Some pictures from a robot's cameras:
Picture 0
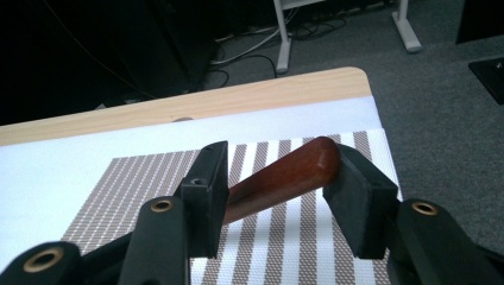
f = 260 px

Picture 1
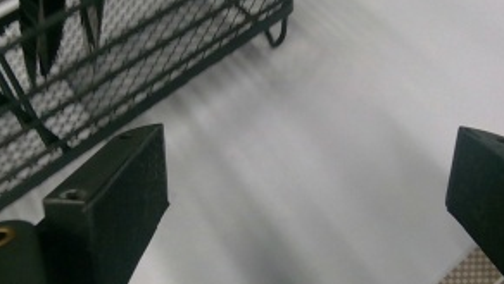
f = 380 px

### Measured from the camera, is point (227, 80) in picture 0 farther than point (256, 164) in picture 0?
Yep.

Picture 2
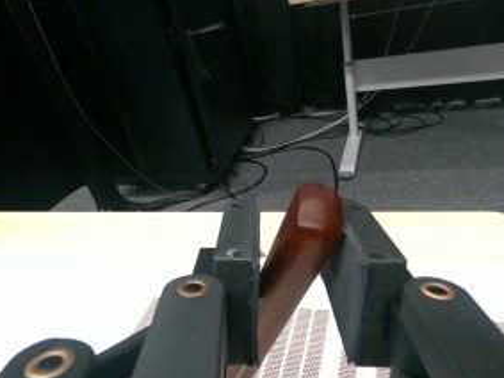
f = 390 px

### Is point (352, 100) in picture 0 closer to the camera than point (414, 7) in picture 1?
Nope.

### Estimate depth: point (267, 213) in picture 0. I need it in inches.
Approx. 8.0 inches.

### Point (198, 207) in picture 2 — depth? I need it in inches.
Approx. 66.8 inches.

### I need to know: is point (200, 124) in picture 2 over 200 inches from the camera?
Nope.

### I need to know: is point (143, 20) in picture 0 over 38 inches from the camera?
Yep.

